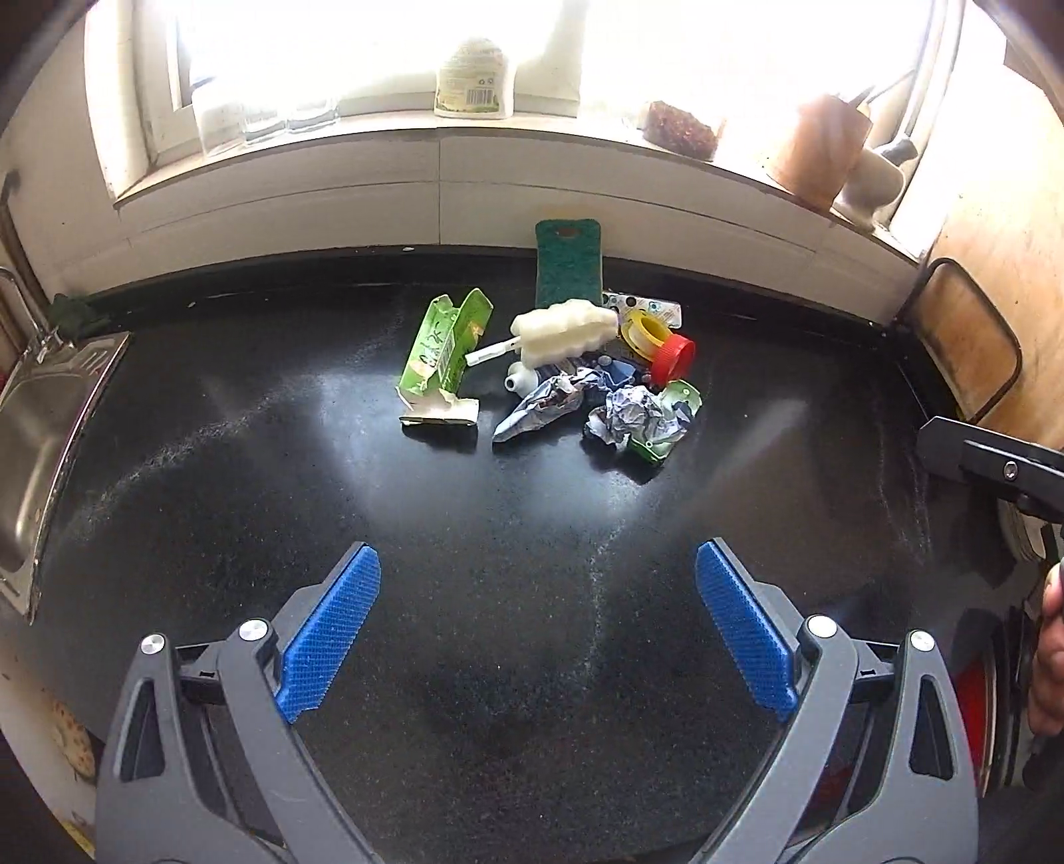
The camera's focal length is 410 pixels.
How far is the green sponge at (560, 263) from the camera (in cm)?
38.5
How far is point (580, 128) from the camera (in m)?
0.315
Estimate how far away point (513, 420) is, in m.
0.299
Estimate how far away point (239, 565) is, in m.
0.224
